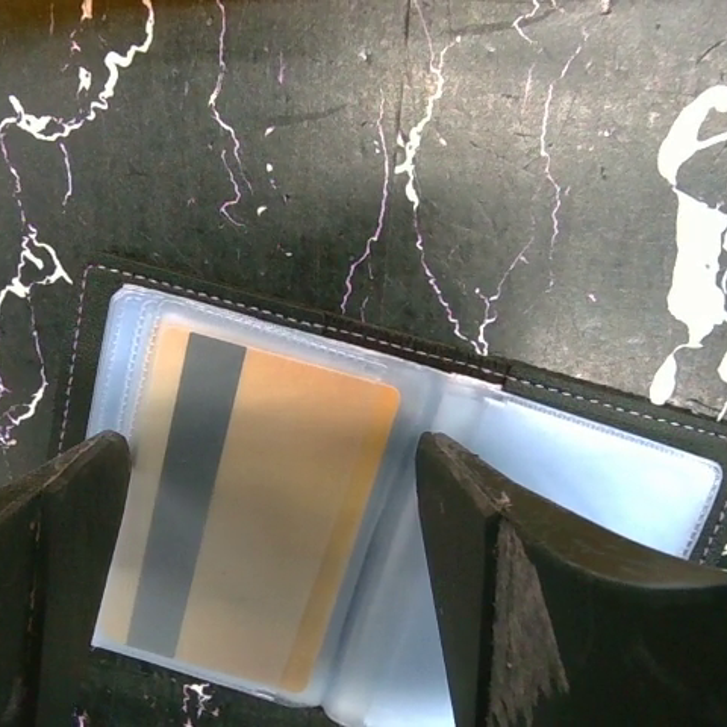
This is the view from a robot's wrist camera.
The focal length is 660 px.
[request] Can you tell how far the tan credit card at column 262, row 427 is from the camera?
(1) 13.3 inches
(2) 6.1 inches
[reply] (2)
